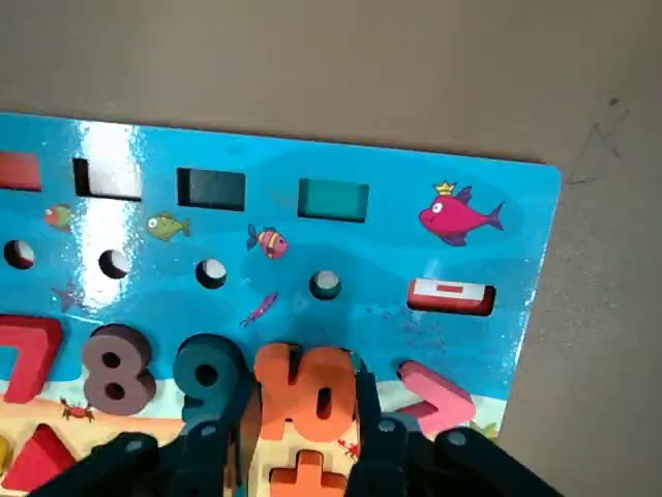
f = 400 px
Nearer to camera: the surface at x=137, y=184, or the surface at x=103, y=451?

surface at x=103, y=451

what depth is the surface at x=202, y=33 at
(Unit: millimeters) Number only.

146

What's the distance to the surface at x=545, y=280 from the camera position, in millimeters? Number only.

165

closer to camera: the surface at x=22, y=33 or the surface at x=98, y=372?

surface at x=22, y=33

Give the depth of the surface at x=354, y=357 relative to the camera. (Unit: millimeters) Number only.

175

